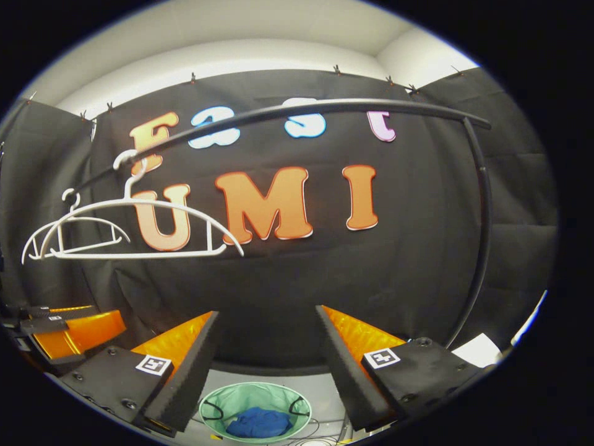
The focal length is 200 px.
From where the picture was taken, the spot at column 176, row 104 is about 678 millimetres away.
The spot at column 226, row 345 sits 824 millimetres from the camera.
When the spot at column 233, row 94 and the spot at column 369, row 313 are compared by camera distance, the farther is the spot at column 369, row 313.
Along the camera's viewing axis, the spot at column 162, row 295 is 727 millimetres out.
